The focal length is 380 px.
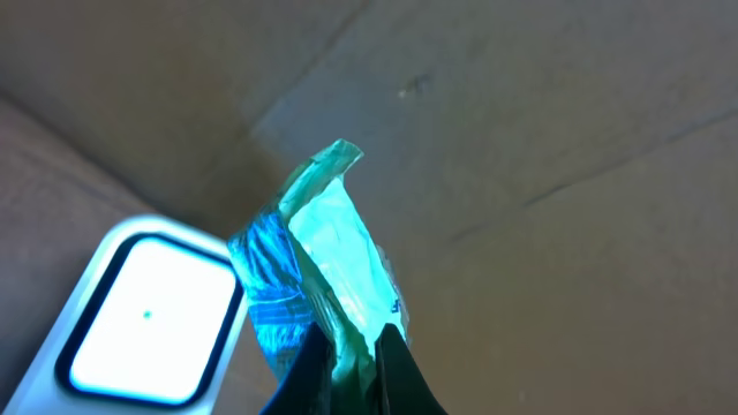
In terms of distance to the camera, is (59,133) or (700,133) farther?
(59,133)

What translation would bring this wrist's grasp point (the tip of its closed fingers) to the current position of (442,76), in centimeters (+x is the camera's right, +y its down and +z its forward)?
(3.9, -10.1, 9.6)

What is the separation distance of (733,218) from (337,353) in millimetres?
234

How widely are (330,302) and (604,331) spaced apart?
27.5cm

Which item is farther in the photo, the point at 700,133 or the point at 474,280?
the point at 474,280

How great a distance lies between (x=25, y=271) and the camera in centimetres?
22.8

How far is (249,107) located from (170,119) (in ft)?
0.217

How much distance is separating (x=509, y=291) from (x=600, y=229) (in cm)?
7.8

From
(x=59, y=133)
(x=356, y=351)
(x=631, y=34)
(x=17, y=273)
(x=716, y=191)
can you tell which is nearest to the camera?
(x=356, y=351)

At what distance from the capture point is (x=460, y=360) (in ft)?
1.126

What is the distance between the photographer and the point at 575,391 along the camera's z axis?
13.02 inches

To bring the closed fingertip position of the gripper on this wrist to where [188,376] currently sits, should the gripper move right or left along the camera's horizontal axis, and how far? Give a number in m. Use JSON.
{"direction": "left", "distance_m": 0.095}

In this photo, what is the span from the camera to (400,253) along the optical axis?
0.904 ft

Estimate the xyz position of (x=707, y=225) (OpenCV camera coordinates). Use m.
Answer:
(0.187, 0.011, 0.203)

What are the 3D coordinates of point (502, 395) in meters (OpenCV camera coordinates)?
(0.134, 0.187, 0.365)

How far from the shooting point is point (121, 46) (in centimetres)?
23.1

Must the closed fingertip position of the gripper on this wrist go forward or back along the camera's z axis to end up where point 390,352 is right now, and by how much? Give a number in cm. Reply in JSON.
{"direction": "back", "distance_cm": 1.9}

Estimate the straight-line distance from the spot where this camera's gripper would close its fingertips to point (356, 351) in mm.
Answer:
15

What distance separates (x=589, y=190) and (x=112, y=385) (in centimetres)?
26.7

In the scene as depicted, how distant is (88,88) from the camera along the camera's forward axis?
10.15 inches

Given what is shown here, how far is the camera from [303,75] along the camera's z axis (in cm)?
21.0

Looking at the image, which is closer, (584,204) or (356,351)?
(356,351)

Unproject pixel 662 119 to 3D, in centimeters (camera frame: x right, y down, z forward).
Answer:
(14.1, -4.1, 17.6)

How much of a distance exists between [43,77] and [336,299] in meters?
0.307

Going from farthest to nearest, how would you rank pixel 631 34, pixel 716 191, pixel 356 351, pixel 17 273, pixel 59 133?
pixel 59 133 > pixel 17 273 > pixel 716 191 > pixel 631 34 > pixel 356 351

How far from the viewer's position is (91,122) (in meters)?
0.277

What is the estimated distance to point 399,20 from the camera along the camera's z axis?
0.180 metres
